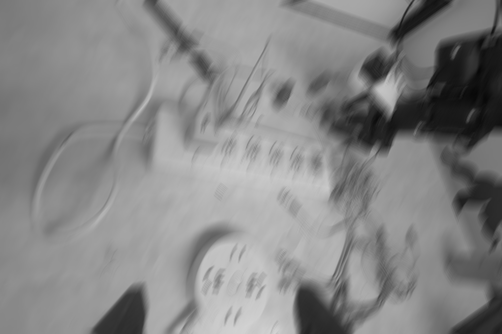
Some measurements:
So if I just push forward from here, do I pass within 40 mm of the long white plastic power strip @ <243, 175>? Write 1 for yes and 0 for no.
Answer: 0
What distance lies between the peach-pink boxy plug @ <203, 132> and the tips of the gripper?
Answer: 206 mm
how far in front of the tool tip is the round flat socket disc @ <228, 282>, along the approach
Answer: 137 mm
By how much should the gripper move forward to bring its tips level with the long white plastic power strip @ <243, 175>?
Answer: 236 mm
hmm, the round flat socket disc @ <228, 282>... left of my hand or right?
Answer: right
